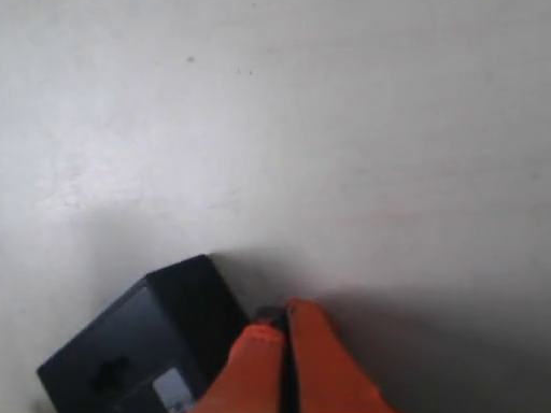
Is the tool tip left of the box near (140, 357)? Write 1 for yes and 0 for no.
0
